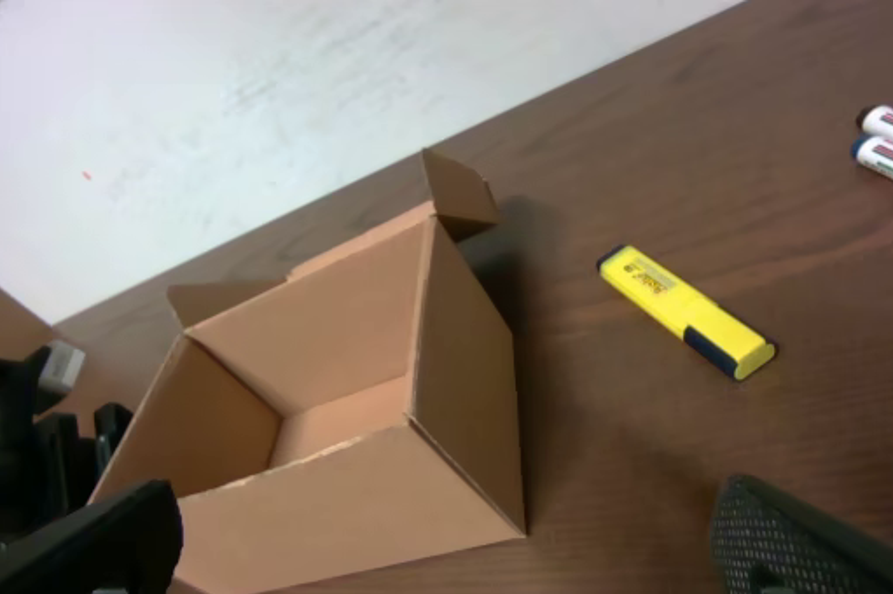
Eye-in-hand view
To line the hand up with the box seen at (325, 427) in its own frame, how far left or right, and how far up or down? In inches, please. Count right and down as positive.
(-3.1, 6.3)
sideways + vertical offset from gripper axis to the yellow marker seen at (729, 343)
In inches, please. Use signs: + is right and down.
(5.1, 1.8)
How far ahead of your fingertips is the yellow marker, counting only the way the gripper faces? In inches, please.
6.0
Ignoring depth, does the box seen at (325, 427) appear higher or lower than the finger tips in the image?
Higher.
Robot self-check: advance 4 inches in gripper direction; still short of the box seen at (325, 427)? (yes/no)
Yes.
